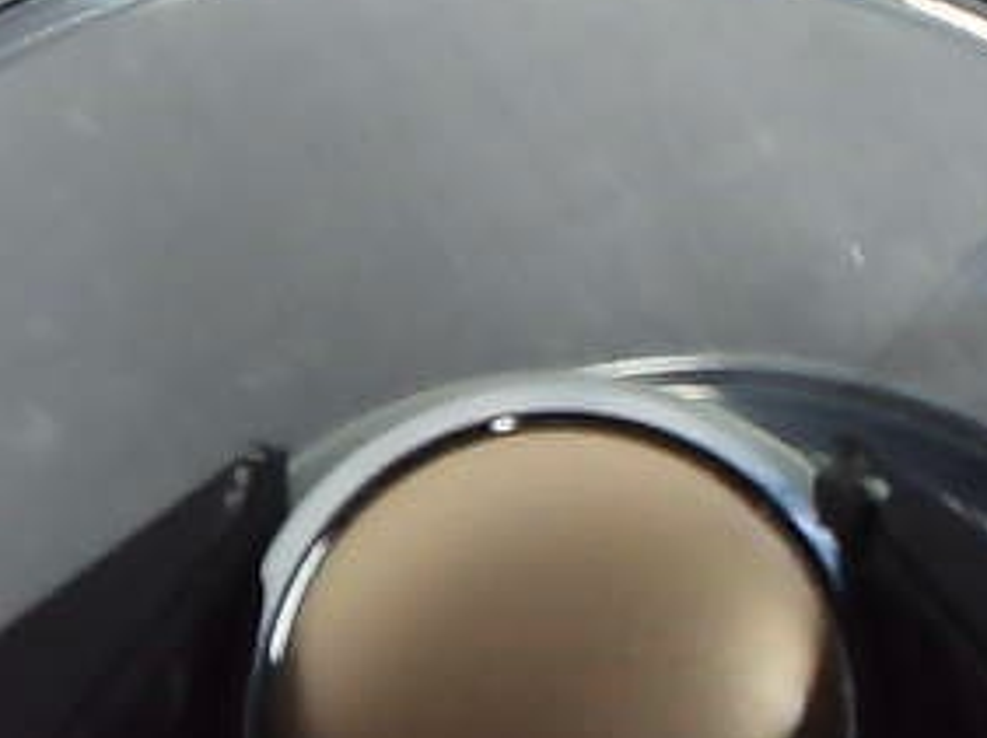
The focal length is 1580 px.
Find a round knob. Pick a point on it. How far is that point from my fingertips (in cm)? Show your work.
Where the fingertips would meet: pixel (554, 493), depth ≈ 13.3 cm
Round knob: pixel (565, 722), depth ≈ 10.1 cm
Forward = object depth − fingertip depth = 10.1 − 13.3 = -3.2 cm
Right of the fingertips ≈ 0.1 cm
Down from the fingertips ≈ 0.8 cm
Straight-line distance = √(forward² + right² + down²) = √((-3.2)² + 0.1² + 0.8²) = 3.3 cm
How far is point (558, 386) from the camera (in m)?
0.114
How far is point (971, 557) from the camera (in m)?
0.107
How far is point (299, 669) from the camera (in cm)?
10.3
